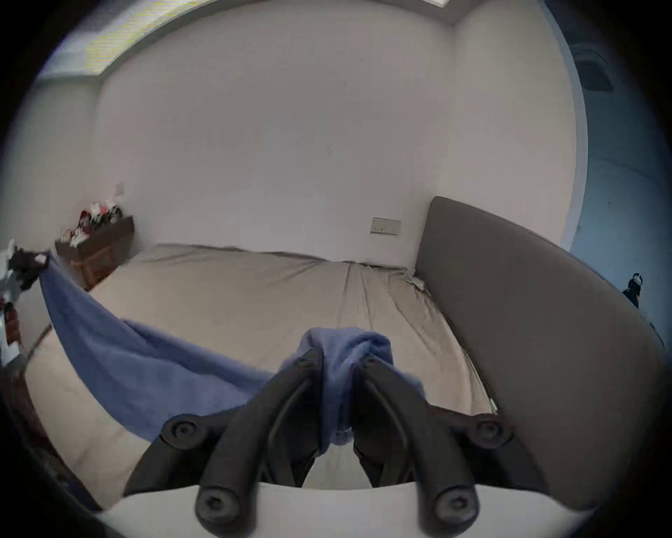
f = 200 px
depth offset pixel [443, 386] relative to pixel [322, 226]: -0.668 metres
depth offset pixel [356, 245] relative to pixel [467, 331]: 0.588 metres
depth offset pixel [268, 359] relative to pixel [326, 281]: -0.462 metres
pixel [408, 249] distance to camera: 1.260 metres
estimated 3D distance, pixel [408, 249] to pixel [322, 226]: 0.580 metres
